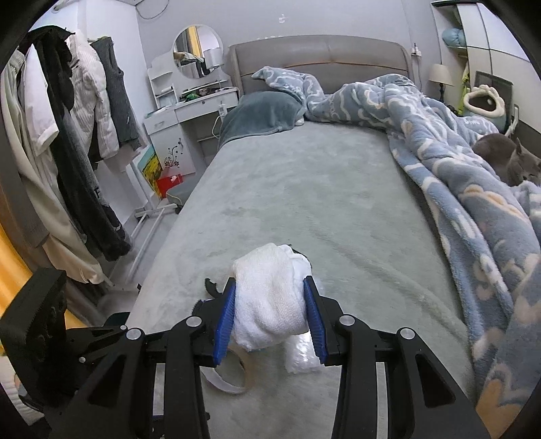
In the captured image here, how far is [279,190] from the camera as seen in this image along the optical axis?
16.20 inches

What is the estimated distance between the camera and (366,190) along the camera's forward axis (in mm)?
365

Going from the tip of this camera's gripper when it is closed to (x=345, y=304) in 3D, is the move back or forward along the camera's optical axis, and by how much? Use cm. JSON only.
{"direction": "forward", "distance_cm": 7.4}

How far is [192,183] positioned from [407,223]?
4.476 feet

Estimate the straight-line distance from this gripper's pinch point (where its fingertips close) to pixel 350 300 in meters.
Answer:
0.123

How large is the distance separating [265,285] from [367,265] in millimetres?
169

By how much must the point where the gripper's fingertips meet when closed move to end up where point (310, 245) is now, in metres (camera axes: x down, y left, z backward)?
(-0.012, -0.054, -0.152)

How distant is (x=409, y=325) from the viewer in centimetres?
16.3

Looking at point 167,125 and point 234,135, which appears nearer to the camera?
point 234,135

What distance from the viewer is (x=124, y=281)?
2.807 feet

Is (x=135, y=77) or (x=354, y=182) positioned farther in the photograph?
(x=135, y=77)

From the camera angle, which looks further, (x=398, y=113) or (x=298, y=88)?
(x=298, y=88)

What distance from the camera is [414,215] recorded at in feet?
0.944

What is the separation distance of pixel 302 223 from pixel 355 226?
8.1 centimetres

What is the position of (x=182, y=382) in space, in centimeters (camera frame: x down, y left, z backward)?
(4.7, 2.7, -4.6)

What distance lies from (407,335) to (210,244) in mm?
301

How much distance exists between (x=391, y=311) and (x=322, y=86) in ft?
5.243

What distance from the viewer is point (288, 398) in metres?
0.136

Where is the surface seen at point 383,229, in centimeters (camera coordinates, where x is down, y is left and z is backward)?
(0.4, -17.1, -27.9)

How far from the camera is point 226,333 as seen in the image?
0.084 meters

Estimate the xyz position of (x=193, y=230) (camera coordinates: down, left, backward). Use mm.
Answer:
(6, 142, -367)

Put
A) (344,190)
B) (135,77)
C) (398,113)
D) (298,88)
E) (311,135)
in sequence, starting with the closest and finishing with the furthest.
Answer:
1. (344,190)
2. (398,113)
3. (311,135)
4. (298,88)
5. (135,77)

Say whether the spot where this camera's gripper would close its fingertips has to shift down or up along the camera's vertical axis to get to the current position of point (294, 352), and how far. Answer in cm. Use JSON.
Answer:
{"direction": "down", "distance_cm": 6.9}

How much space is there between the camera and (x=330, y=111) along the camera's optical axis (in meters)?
0.763

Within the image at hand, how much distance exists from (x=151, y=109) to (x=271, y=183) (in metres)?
1.683

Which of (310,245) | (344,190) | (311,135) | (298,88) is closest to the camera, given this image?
(310,245)

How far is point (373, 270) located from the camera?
8.87 inches
